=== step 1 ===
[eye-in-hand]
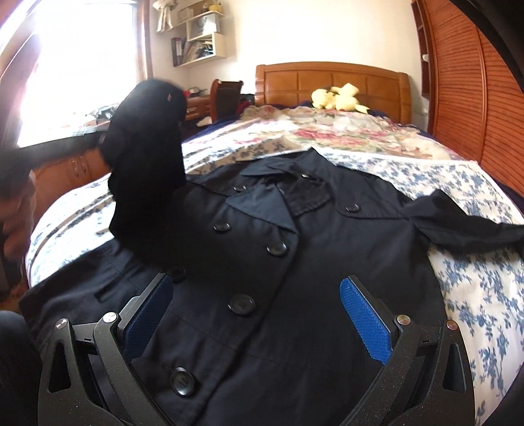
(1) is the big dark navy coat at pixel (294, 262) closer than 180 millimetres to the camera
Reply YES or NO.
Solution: NO
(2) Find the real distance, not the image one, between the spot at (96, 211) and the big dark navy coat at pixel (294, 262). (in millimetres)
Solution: 488 millimetres
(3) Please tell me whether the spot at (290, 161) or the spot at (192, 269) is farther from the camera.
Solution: The spot at (290, 161)
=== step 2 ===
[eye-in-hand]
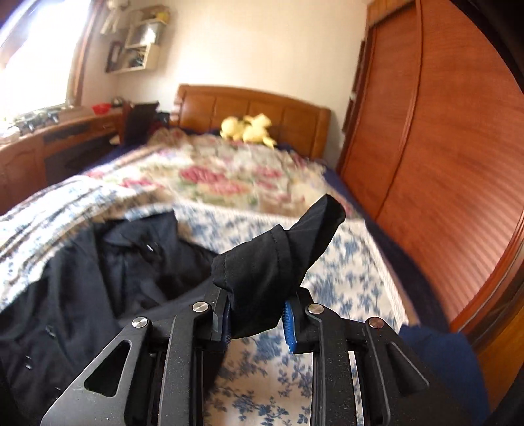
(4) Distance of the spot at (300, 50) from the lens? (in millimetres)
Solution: 1352 millimetres
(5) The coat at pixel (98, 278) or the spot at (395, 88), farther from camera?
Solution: The spot at (395, 88)
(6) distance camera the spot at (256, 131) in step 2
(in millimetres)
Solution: 1518 millimetres
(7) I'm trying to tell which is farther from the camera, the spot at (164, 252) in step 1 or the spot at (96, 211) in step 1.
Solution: The spot at (96, 211) in step 1
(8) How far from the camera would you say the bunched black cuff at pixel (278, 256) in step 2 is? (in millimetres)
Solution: 89 millimetres
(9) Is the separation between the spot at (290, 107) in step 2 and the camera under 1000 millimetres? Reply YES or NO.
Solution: NO
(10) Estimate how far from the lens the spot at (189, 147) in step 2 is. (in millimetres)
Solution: 1324 millimetres
